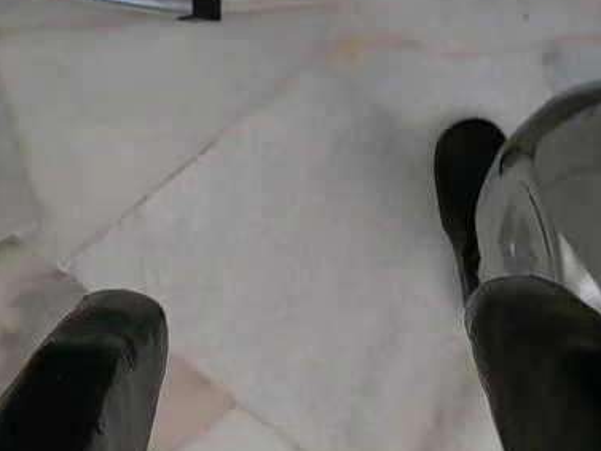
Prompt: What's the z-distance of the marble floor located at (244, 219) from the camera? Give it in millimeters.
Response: Around 634 mm.

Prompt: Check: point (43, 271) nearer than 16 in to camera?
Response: No.

